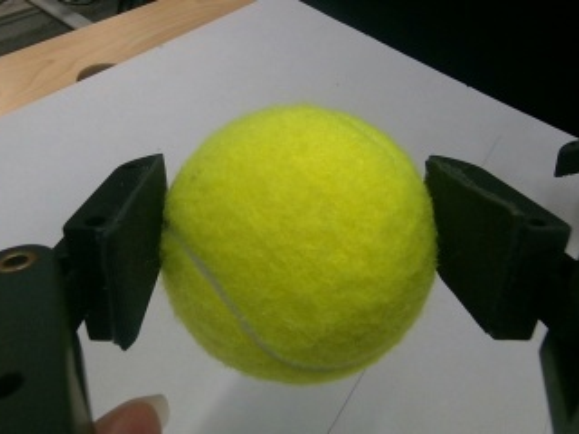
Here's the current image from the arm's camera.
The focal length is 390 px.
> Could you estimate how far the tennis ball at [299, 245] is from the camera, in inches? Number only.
3.3
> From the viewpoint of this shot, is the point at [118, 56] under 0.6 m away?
yes
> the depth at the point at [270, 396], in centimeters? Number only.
19.1
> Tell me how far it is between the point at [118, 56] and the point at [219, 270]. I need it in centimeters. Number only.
36.9
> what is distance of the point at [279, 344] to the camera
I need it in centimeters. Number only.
8.6
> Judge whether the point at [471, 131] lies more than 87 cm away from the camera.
no
